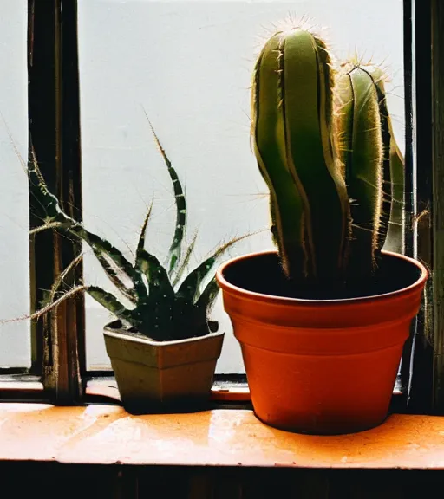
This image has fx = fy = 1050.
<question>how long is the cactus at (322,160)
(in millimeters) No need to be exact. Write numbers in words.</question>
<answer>One hundred sixty-seven millimetres.</answer>
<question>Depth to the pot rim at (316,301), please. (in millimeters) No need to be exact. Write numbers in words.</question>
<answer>Six hundred sixty-four millimetres.</answer>
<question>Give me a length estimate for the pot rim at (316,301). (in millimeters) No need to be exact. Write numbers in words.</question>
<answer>One hundred thirty-three millimetres.</answer>
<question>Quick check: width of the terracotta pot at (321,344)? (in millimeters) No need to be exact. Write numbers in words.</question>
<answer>One hundred twenty-nine millimetres.</answer>
